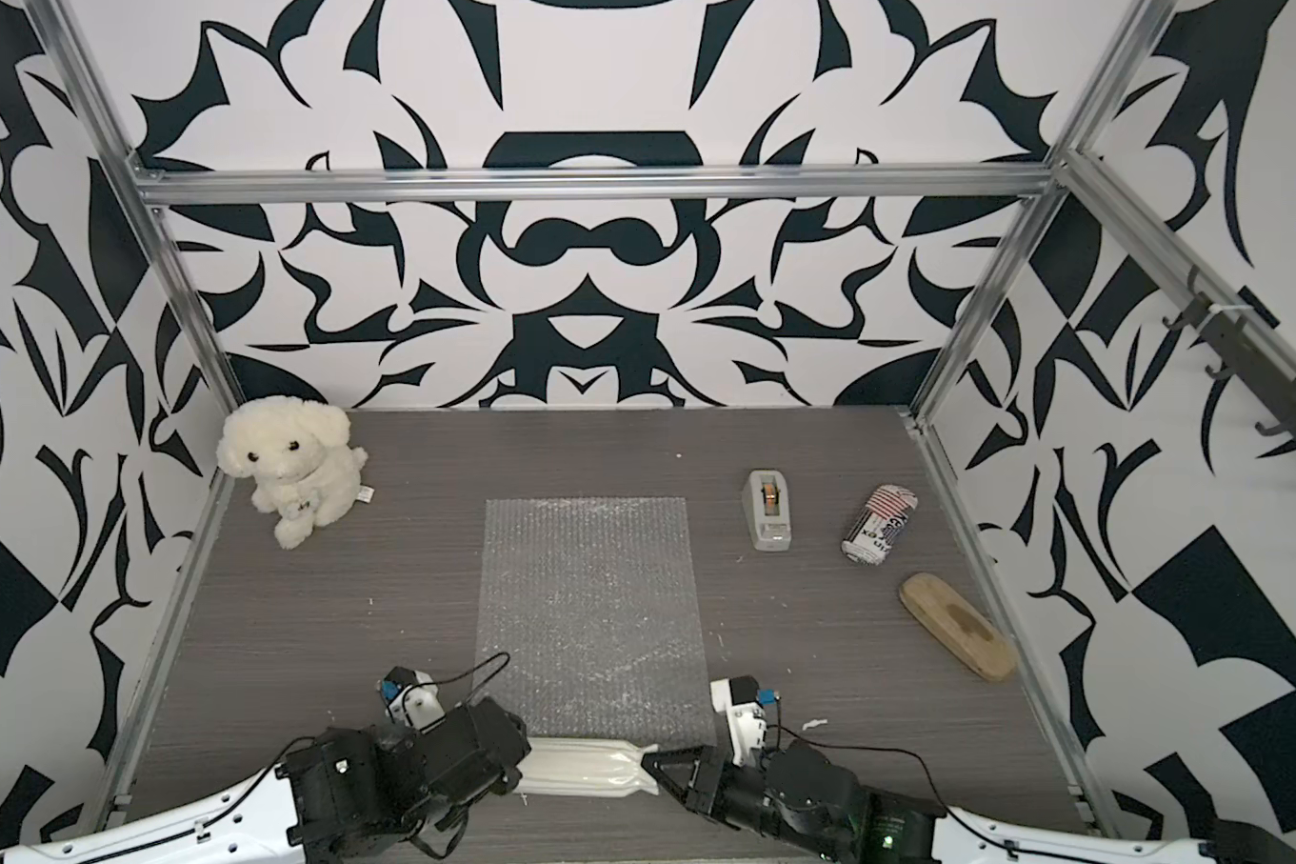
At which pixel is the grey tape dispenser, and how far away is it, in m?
(768, 495), 1.057 m
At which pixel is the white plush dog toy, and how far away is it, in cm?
(309, 473), 99.7 cm
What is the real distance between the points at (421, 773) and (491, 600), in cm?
45.2
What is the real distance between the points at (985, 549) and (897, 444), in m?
0.219
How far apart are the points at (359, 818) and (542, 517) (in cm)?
62.0
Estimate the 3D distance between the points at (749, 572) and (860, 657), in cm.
18.2
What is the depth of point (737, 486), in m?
1.117
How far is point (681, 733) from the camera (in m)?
0.882
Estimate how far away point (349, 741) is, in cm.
54.8
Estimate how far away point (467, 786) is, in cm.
55.6
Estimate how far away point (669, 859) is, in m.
0.800
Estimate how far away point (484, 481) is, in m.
1.132
